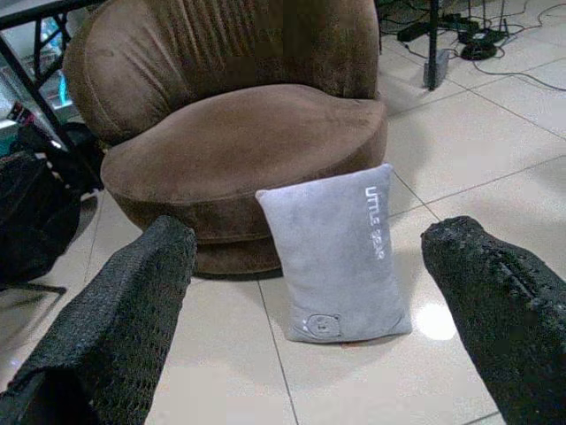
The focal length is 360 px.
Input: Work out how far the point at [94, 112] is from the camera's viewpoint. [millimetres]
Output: 972 millimetres
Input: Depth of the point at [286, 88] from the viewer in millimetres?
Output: 1067 millimetres
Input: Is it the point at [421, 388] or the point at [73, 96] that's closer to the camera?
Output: the point at [421, 388]
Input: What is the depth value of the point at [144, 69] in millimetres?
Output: 1049 millimetres
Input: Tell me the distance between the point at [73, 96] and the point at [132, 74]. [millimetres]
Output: 166 millimetres
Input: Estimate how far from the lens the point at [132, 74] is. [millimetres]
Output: 1025 millimetres
